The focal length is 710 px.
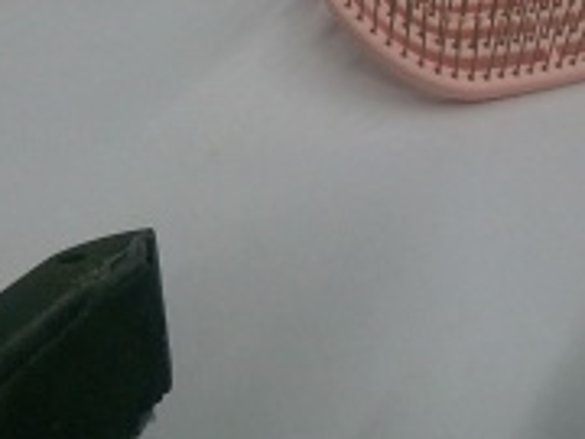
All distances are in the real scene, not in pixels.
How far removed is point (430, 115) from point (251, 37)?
60mm

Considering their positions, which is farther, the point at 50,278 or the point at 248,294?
the point at 248,294

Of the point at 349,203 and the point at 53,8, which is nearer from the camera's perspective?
the point at 349,203

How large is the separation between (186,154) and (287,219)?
33 mm

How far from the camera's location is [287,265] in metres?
0.169

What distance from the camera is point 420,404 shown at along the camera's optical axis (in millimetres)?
146

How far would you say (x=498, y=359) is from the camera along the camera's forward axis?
15.0cm

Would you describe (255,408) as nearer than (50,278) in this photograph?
No

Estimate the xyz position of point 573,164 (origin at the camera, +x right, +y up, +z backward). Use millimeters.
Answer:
(76, 15, -182)

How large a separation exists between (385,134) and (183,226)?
0.058 metres

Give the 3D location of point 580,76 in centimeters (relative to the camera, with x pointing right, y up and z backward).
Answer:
(8.5, 4.3, -19.7)

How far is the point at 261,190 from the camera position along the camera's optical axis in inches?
7.17

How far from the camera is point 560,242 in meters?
0.167

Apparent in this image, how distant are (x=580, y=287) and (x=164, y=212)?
102mm

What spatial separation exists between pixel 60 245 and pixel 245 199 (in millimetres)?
42

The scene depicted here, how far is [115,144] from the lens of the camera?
7.61 inches

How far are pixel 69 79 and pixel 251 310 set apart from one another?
9.0 cm

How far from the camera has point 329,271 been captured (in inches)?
6.56

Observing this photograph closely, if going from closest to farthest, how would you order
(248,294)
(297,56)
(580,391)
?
(580,391) < (248,294) < (297,56)

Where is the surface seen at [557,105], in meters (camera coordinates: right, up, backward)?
(0.077, 0.033, -0.195)

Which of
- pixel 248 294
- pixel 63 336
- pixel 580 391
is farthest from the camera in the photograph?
pixel 248 294

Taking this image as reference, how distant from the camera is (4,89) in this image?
0.207 meters

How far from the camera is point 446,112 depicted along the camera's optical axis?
195 mm
